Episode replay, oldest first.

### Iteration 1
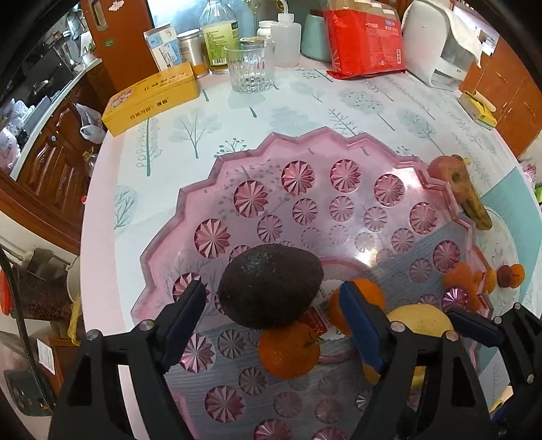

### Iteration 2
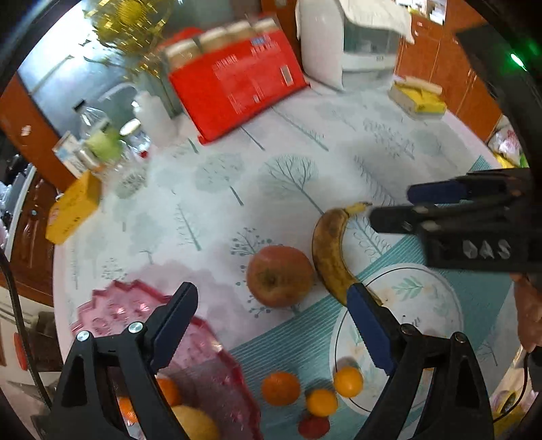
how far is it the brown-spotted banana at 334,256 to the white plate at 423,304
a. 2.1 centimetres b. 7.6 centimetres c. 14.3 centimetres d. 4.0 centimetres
c
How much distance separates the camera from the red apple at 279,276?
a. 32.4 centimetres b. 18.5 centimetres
b
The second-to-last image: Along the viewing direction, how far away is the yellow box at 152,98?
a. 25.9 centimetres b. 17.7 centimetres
a
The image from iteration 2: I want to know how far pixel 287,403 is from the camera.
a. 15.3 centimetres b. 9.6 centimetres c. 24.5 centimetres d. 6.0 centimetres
a
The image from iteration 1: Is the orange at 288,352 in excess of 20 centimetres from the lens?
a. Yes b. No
b
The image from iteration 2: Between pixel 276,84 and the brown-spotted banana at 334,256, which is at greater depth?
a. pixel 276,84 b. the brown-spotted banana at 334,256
a
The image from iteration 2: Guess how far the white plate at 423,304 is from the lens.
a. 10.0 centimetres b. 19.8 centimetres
b
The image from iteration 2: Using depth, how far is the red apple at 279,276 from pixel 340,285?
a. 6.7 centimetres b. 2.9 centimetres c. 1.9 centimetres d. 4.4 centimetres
a
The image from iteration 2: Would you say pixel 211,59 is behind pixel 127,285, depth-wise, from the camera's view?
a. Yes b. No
a
